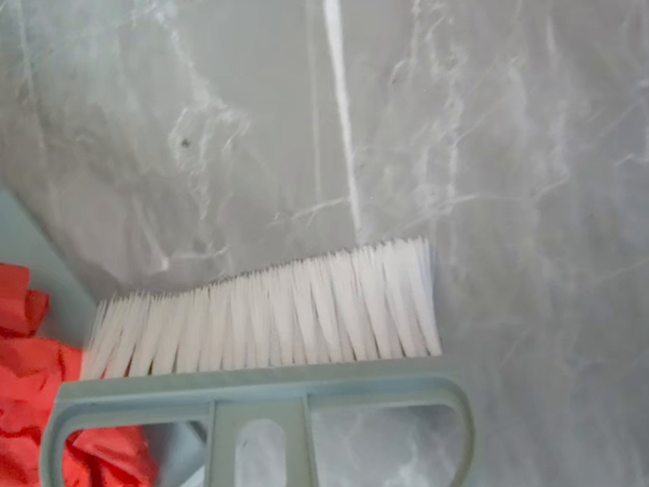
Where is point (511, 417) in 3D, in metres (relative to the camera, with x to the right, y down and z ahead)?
(0.052, 0.047, 0.150)

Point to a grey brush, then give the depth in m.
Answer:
[264,337], 0.140 m

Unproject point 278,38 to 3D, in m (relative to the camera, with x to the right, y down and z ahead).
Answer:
(-0.017, -0.065, 0.177)

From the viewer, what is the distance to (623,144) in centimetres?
15.8

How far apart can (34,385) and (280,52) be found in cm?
12.8

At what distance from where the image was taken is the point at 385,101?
16.8 cm

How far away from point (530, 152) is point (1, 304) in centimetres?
16.5

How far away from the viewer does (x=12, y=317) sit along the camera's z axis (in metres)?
0.143

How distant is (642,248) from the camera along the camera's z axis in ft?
0.502

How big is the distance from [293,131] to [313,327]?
64 millimetres

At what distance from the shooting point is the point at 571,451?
5.79 inches

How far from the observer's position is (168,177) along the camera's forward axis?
0.571ft

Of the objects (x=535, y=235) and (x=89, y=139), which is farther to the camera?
(x=89, y=139)

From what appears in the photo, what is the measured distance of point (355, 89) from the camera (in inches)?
6.70

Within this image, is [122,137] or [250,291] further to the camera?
[122,137]

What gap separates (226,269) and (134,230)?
37 millimetres

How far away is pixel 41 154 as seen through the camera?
0.182 m

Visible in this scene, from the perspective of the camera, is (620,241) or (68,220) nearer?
(620,241)
